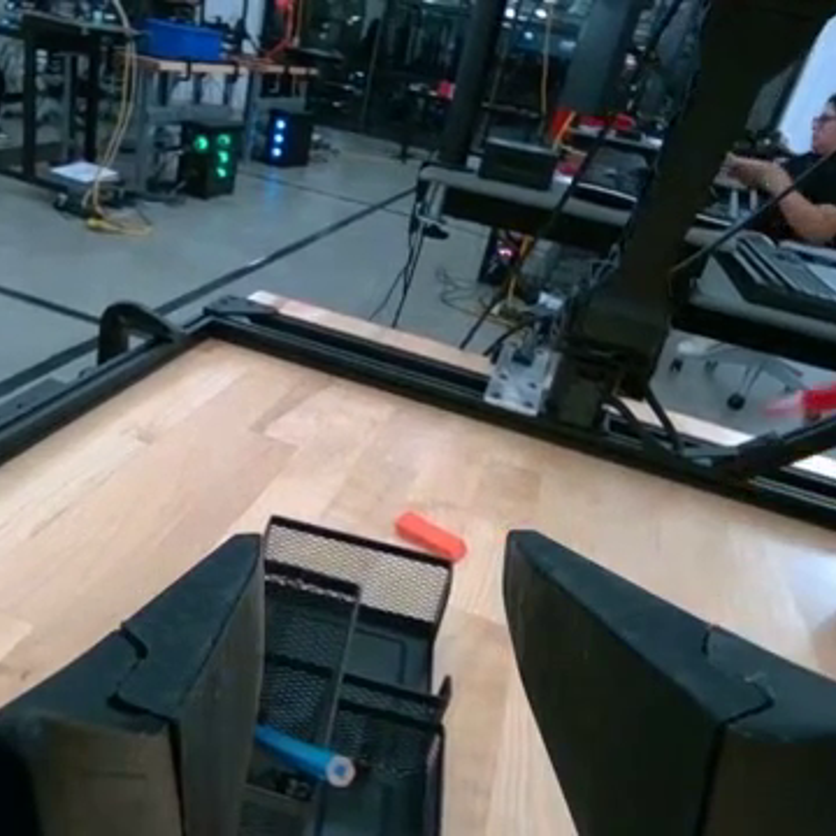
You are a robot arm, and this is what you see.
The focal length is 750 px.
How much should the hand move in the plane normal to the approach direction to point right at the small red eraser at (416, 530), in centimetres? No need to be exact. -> right 6 centimetres / down 19 centimetres
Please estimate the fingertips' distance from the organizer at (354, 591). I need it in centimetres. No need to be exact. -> 19 centimetres
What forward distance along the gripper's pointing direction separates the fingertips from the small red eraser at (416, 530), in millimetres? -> 365 millimetres
